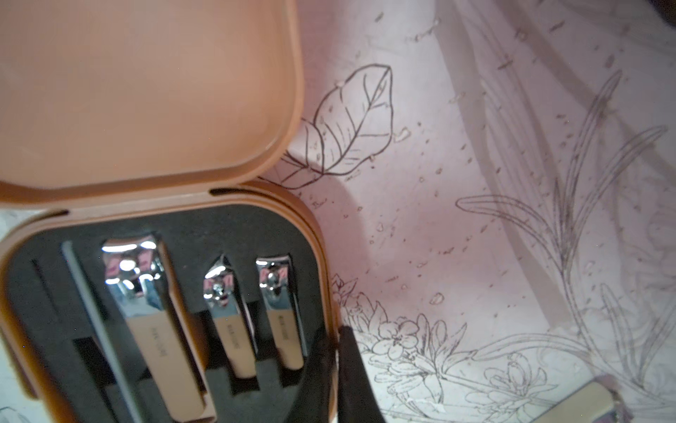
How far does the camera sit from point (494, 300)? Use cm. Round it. About 11 cm.
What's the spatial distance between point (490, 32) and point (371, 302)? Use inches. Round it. About 4 in.
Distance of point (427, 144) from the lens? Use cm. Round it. About 9 cm.
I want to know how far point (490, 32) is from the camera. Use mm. About 83 mm.
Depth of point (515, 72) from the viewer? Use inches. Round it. About 3 in.
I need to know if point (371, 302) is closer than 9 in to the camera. Yes.
